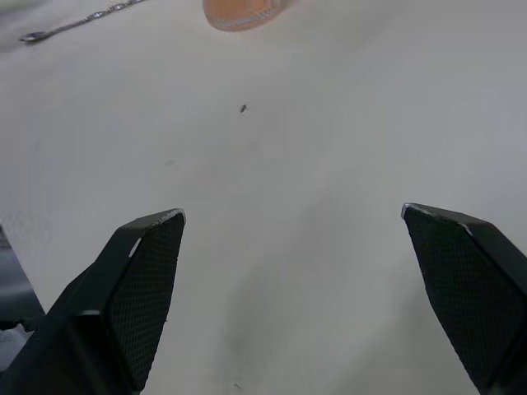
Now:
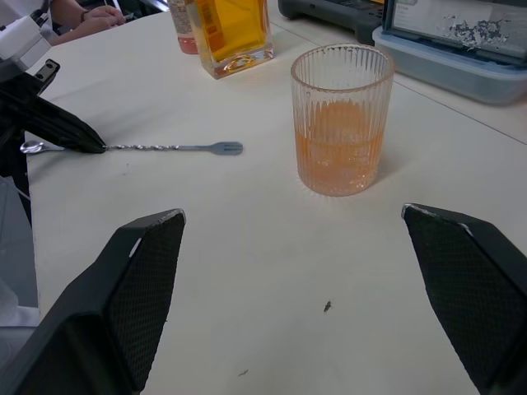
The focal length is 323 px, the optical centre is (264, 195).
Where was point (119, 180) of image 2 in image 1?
[23, 57]
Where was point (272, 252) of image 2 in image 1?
[183, 76]
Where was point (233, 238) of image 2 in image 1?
[146, 75]
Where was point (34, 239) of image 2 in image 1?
out of view
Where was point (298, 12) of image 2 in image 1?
out of view
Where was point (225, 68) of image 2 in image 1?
out of view
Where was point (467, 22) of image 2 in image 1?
out of view
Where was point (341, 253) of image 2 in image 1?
[246, 64]
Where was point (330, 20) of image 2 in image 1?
out of view
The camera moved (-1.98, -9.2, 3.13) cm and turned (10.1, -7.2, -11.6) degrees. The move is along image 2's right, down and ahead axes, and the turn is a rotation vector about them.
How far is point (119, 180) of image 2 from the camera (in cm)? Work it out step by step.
Match in image 1: (23, 57)
Lens distortion: too large to triangulate
Depth ≈ 29.2 cm
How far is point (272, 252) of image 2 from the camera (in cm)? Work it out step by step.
Match in image 1: (183, 76)
Lens distortion: small
Without the rotation = (183, 76) rotated by (-10.1, 7.2, 11.6) degrees = (246, 130)
Disparity in y = 130 − 252 = -122 px
Pixels from centre = 130 − 195 = -65 px
Depth = (focal length × move down − pixels from centre × move ahead) ÷ disparity = (323 × (-9.2) − (-65) × 3.13) ÷ (-122) = (-2971.6 − (-203.45)) ÷ (-122) = -2768.15 ÷ (-122) = 22.7 cm
